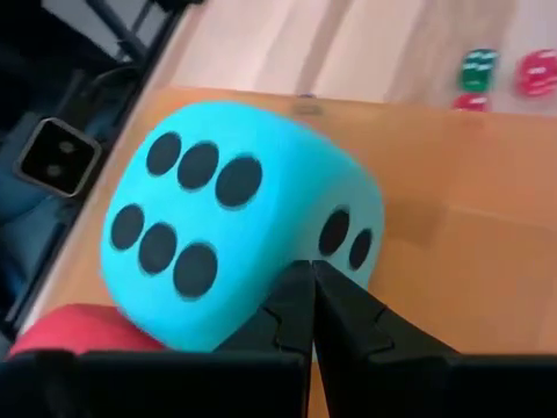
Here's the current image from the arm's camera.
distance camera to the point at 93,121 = 27 cm
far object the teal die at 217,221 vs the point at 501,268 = the point at 501,268
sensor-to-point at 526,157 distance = 16 cm
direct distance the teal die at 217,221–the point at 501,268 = 12 cm
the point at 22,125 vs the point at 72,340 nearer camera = the point at 72,340
